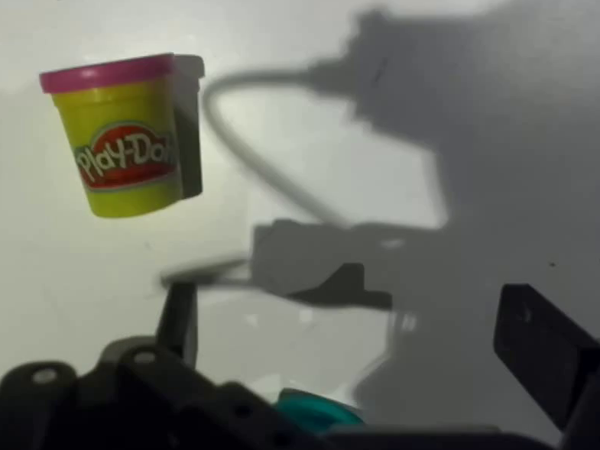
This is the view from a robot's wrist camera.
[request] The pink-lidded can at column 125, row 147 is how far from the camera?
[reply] 194mm.
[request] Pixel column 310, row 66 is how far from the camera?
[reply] 229mm.
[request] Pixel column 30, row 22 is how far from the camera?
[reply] 225mm.
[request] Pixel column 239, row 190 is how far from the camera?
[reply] 240mm.
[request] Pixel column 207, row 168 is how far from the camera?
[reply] 238mm.
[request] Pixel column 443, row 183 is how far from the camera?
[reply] 239mm.
